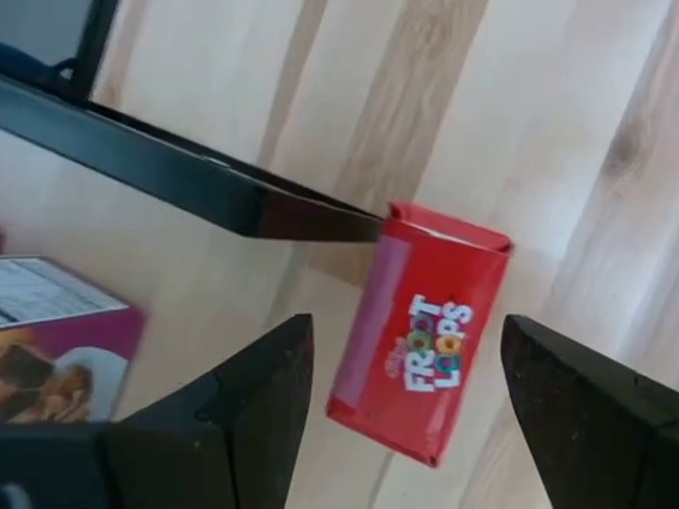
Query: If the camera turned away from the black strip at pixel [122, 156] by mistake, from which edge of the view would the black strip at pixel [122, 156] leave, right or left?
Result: left
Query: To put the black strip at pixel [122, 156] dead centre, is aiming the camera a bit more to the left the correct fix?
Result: yes
